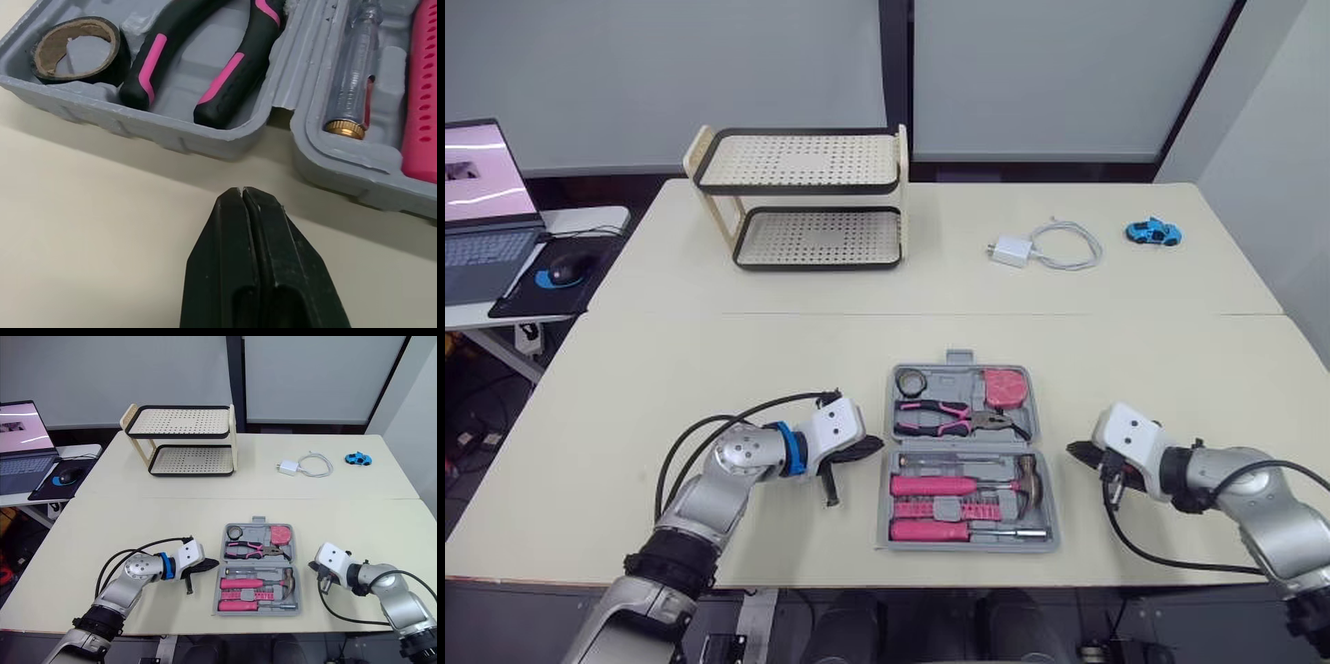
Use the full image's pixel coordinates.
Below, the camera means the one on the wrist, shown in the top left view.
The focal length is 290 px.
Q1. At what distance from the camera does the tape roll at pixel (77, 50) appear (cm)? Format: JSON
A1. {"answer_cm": 13.0}

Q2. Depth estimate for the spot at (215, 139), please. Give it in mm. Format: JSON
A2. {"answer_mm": 90}

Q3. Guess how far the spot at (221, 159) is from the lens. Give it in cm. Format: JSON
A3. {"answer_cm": 11.0}

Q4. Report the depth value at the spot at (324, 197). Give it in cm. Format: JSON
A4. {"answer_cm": 10.0}

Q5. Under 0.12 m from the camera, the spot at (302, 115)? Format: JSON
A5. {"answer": true}

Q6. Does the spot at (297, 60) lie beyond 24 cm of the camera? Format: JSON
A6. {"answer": false}

